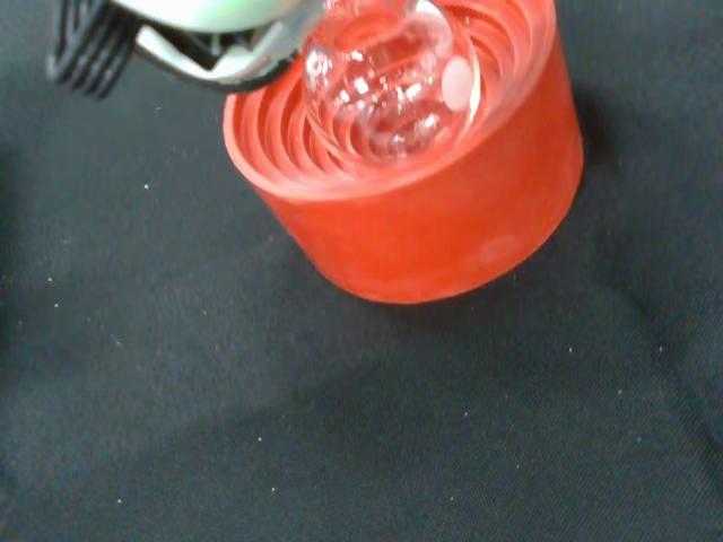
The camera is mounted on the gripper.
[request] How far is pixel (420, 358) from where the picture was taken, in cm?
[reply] Close to 18.9 centimeters.
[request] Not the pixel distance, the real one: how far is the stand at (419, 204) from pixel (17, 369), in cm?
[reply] The distance is about 16.7 centimeters.
